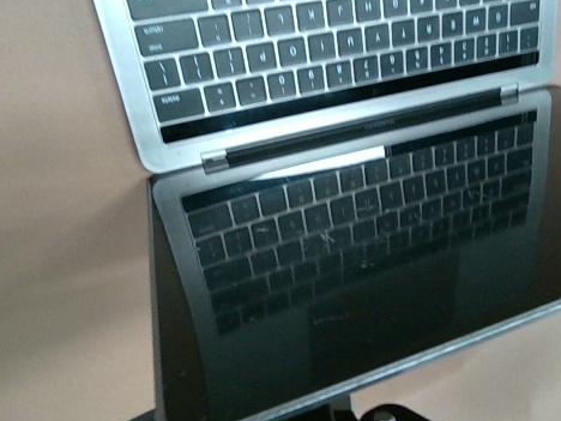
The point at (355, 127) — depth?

approximately 31 cm

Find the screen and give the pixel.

(412, 262)

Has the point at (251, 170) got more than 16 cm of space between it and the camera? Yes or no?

yes

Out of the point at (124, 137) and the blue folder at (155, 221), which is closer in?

can't see any blue folder

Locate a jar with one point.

not in view

